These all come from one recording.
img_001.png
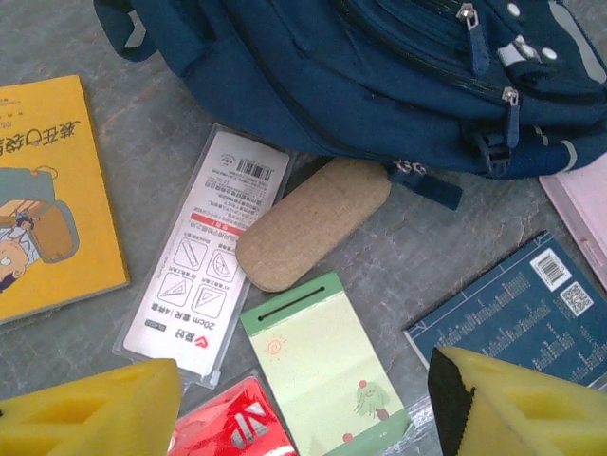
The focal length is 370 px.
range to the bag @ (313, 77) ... 0.228 metres.
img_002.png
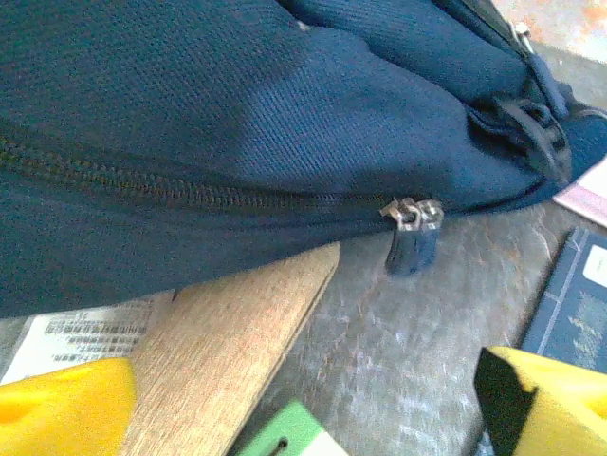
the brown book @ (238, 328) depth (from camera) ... 0.177 metres.
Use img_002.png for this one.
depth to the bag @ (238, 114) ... 0.086 metres.
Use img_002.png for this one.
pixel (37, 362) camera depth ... 0.192 metres.
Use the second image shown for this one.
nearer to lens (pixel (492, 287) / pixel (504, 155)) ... Pixel (504, 155).
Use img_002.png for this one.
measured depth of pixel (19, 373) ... 0.190 metres.
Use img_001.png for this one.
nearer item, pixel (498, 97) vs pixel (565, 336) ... Pixel (498, 97).
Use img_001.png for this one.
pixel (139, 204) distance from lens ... 0.340 metres.
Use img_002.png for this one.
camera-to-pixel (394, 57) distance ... 0.118 metres.
